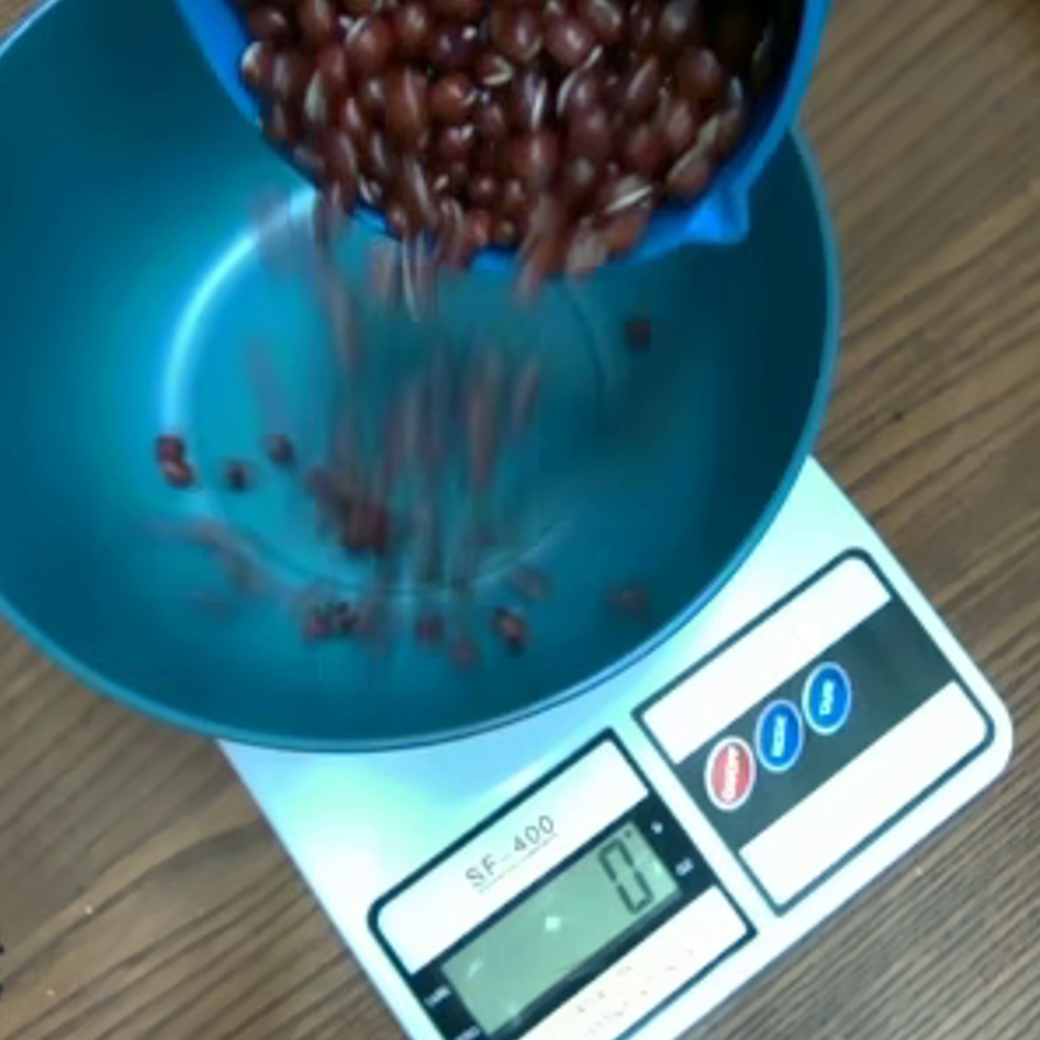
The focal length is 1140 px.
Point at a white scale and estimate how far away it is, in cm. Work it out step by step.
Position in the image: (576, 866)
Endpoints: (358, 962), (914, 591)
Apparent size = √((914 - 358)² + (962 - 591)²) = 668 px
Actual size ≈ 15.2 cm
Distance = focal length × actual size / apparent size = 1140 × 15.2 / 668 = 25.9 cm
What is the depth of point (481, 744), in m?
0.26
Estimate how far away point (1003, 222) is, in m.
0.32
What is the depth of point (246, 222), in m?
0.27
